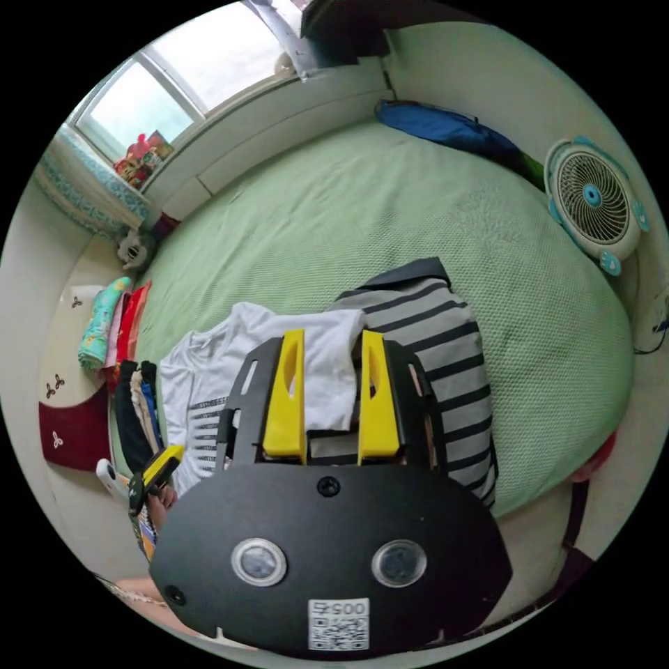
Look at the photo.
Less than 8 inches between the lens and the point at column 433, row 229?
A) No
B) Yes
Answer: A
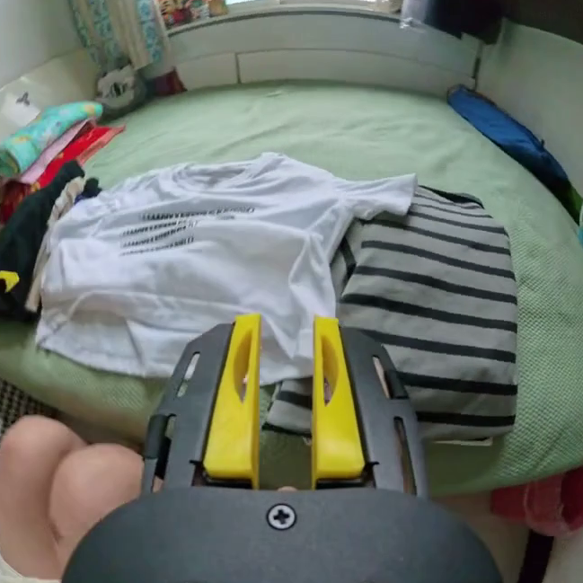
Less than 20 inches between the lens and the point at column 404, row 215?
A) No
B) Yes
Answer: B
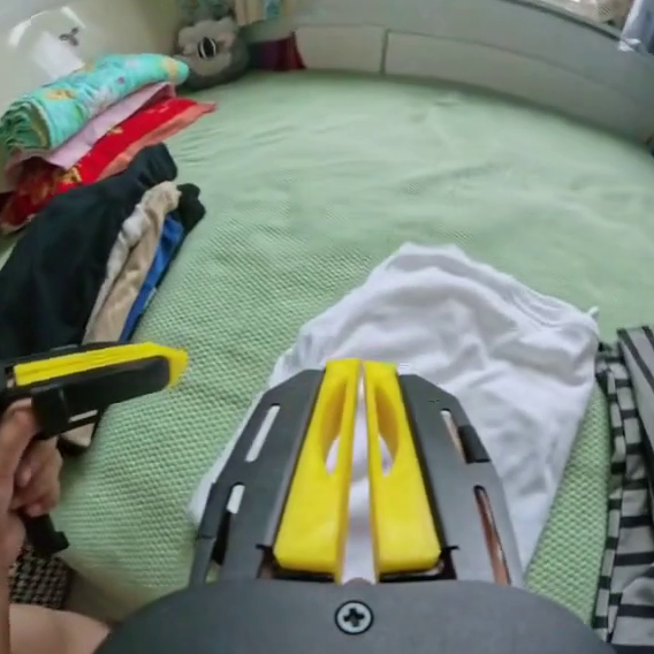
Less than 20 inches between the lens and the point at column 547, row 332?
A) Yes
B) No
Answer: A
